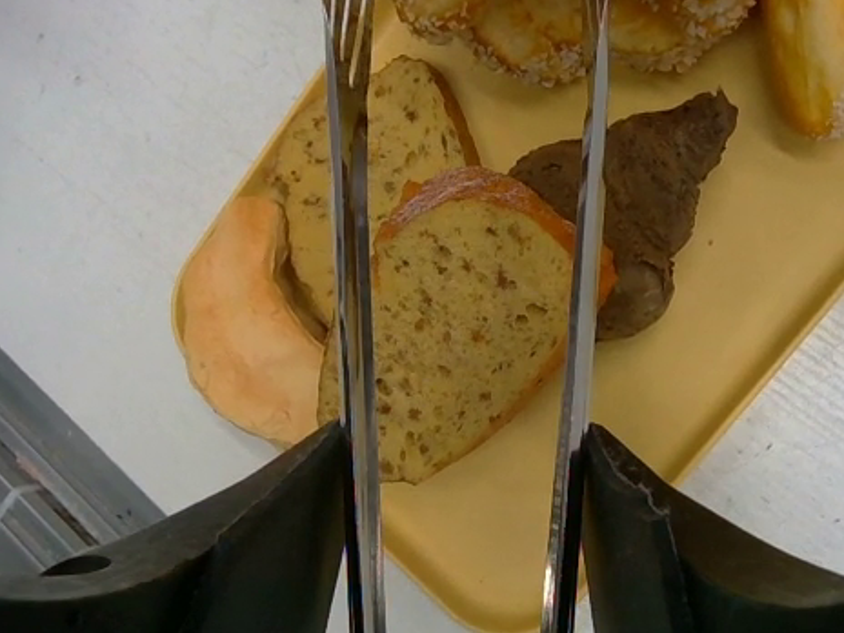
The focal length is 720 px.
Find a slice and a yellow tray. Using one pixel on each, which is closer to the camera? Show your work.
Slice: pixel (472, 257), depth ≈ 21.9 cm
Yellow tray: pixel (795, 213), depth ≈ 26.1 cm
Depths: 21.9 < 26.1
Answer: slice
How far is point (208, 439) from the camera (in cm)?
32.7
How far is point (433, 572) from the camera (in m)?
0.292
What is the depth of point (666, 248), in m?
0.226
